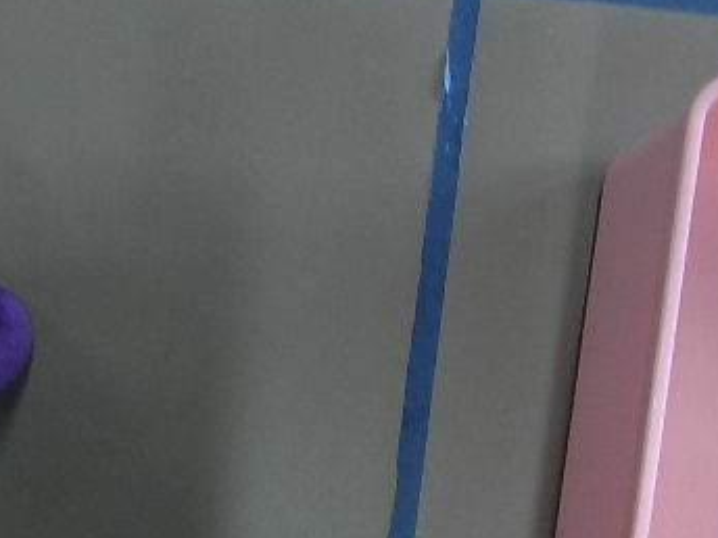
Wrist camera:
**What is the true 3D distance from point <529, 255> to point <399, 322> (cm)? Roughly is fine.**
5 centimetres.

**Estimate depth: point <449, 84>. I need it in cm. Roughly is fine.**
36 centimetres.

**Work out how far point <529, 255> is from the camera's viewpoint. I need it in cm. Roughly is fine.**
36 centimetres.

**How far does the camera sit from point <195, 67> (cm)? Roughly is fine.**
35 centimetres.

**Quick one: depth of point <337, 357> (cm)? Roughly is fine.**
36 centimetres.

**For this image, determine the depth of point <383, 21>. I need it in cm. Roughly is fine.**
35 centimetres.

